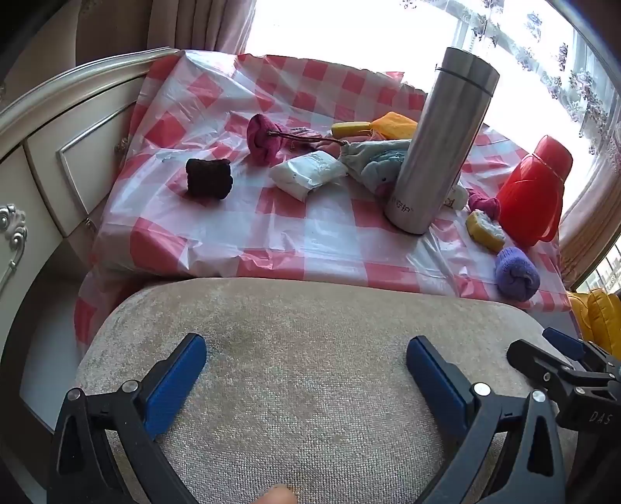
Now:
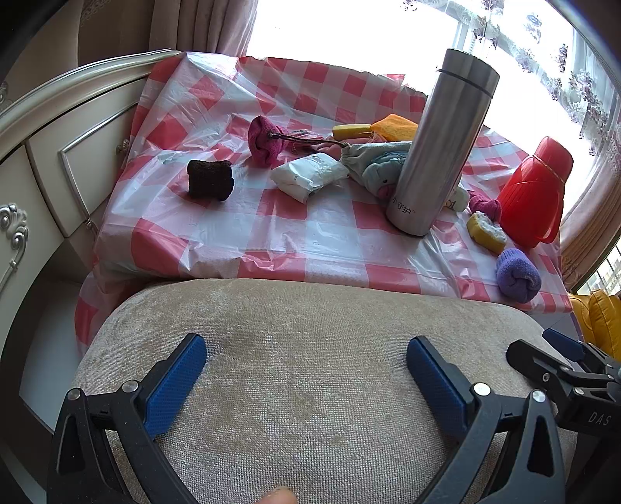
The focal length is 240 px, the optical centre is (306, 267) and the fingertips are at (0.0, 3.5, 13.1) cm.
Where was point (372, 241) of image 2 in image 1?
[371, 240]
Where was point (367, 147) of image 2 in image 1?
[366, 145]
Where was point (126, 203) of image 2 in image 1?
[124, 202]
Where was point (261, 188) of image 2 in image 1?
[259, 186]
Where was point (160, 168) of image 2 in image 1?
[159, 167]
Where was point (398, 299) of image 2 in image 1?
[397, 298]
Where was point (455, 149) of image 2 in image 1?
[455, 148]
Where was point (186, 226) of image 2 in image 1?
[185, 225]
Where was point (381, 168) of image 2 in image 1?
[380, 166]
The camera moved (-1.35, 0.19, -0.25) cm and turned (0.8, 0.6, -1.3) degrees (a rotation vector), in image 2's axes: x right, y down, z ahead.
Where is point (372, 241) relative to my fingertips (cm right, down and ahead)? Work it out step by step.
In image 1: (371, 240)
Lens distortion: small
Corrected for the turn = (371, 240) rotated by (-0.8, -0.6, 1.3) degrees = (369, 245)
Parallax in y = 245 − 241 = 4 px, too small to triangulate
Estimated depth ≈ 24.6 cm
Right of the camera ≈ 7.0 cm
Down from the camera ≈ -2.7 cm
Offset = (right, down, depth) − fingertips = (7.0, -2.7, 24.6) − (0.0, 3.5, 13.1) = (7.0, -6.2, 11.5) cm
Between the fingers? no
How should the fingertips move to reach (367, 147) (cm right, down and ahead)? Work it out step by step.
In image 1: (366, 145)
Lens distortion: too large to triangulate
Estimated depth ≈ 26.9 cm
Right of the camera ≈ 7.7 cm
Down from the camera ≈ -15.2 cm
Offset = (right, down, depth) − fingertips = (7.7, -15.2, 26.9) − (0.0, 3.5, 13.1) = (7.7, -18.7, 13.8) cm
Between the fingers? no
